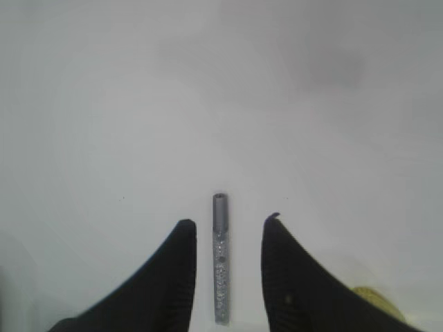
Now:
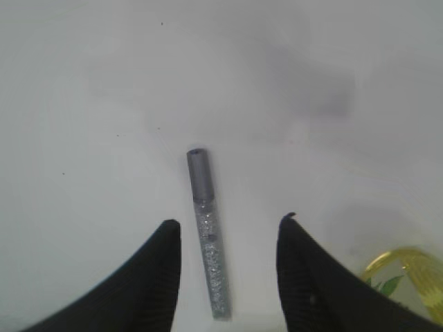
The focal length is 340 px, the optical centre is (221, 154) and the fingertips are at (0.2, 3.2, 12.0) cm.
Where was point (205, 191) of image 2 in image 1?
[222, 224]
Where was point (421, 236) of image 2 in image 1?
[374, 279]
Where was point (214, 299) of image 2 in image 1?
[218, 306]
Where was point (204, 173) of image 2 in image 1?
[223, 212]
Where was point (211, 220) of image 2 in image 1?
[223, 247]
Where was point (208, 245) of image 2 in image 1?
[218, 264]
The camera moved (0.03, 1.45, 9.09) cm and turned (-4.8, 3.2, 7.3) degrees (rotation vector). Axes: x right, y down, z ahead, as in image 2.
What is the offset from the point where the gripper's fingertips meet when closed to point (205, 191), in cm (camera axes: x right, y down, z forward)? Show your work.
In image 1: (222, 224)
Lens distortion: small
Corrected for the turn = (222, 224) rotated by (4.8, -3.2, -7.3) degrees = (210, 195)
Shift in x = 210 - 205 = 5 px, too small to triangulate
Estimated depth ≈ 21.2 cm
Right of the camera = (x - centre x) × depth / focal length = (205 - 221) × 21.2 / 340 = -1.0 cm
Down from the camera = (y - centre y) × depth / focal length = (191 - 154) × 21.2 / 340 = 2.3 cm
From the fingertips = (right, down, depth) - fingertips = (-1.0, 2.3, 21.2) - (0.2, 3.2, 12.0) = (-1.2, -0.9, 9.2) cm
Between the fingers? no
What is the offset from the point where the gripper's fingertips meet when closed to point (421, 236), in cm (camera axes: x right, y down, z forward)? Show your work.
In image 1: (374, 279)
Lens distortion: small
Corrected for the turn = (374, 279) rotated by (4.8, -3.2, -7.3) degrees = (360, 227)
Shift in x = 360 - 421 = -61 px
Pixels from centre = 360 - 221 = 139 px
Depth = (focal length × move right - pixels from centre × move ahead) / shift = (340 × 0.03 - 139 × 9.09) / (-61) = (10.2 - 1263.51) / (-61) = -1253.31 / (-61) = 20.5 cm
Right of the camera ≈ 11.9 cm
Down from the camera ≈ 4.9 cm
From the fingertips = (right, down, depth) - fingertips = (11.9, 4.9, 20.5) - (0.2, 3.2, 12.0) = (11.7, 1.7, 8.5) cm
Between the fingers? no
